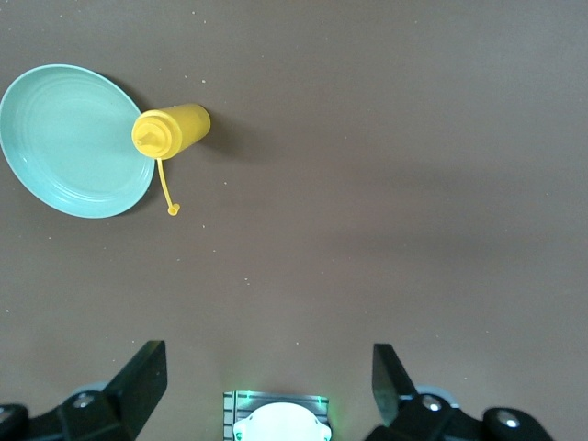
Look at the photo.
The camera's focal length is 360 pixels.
Query: Please report the up or down distance, in the wrist camera image, between the gripper's pointing line and the yellow mustard bottle @ (170, 131). No need to be exact.
Result: Shift 125 mm up to line up.
Query: How far in the gripper's pointing direction does the yellow mustard bottle @ (170, 131) lie beyond the fingertips? No need to be exact.
Result: Around 191 mm forward.
Query: Align with the yellow mustard bottle @ (170, 131): left or right?
Result: Left!
